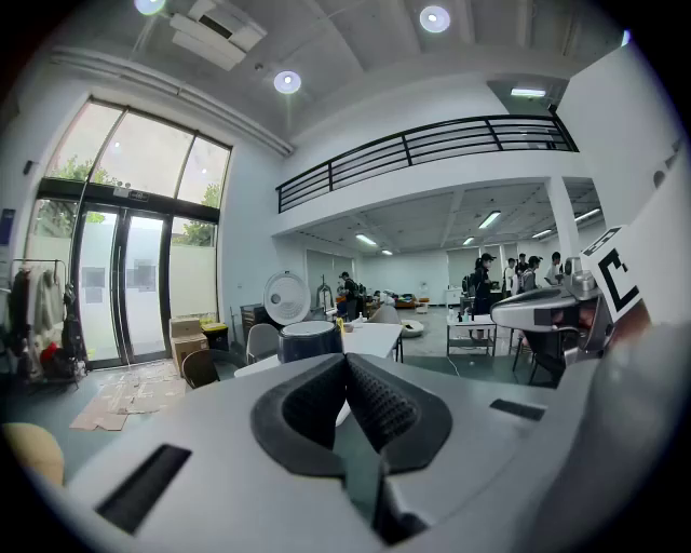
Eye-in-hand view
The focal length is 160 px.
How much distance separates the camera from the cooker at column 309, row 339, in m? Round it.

0.61 m

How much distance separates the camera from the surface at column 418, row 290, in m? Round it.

7.10 m

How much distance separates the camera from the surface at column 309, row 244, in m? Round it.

5.29 m

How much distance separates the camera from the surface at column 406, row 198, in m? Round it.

2.56 m

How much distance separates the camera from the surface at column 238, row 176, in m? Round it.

3.21 m

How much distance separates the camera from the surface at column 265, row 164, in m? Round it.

3.83 m

